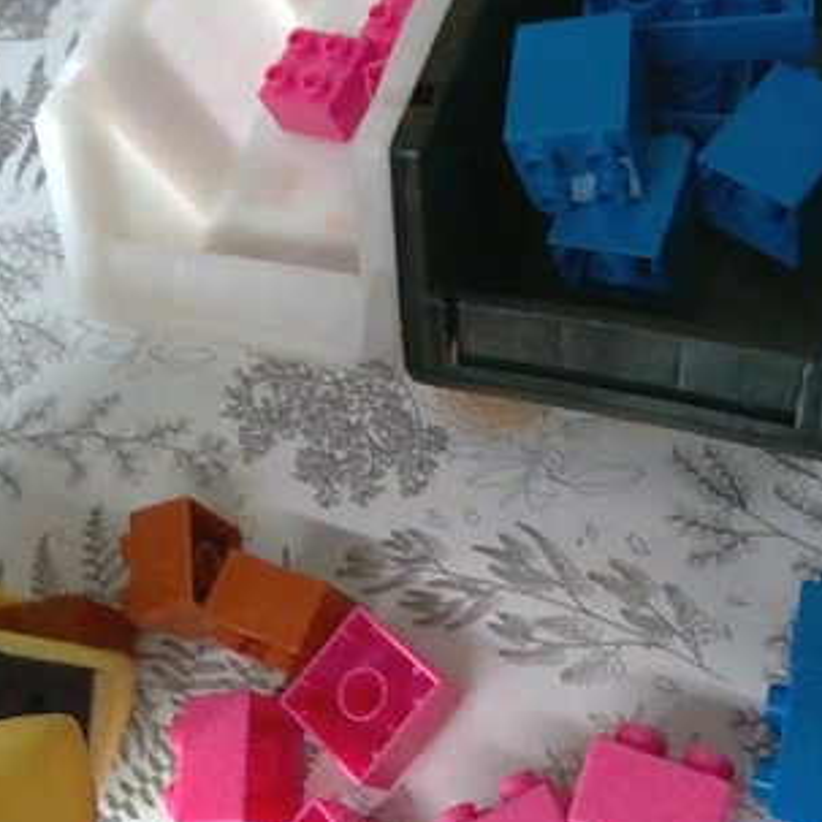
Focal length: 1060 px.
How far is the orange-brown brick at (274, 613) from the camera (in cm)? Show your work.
Physical span ≈ 3.3 cm
Edges: (215, 586), (326, 637)
Span in the image = √((326 - 215)² + (637 - 586)²) = 122 px
Depth = focal length · physical span / span in the image = 1060 · 3.3 / 122 = 28.7 cm
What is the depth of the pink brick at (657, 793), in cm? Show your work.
Physical span ≈ 3.2 cm
Edges: (584, 769), (731, 818)
Span in the image = √((731 - 584)² + (818 - 769)²) = 155 px
Depth = focal length · physical span / span in the image = 1060 · 3.2 / 155 = 21.9 cm
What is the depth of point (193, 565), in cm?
28.7
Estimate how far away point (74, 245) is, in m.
0.329
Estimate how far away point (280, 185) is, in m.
0.376
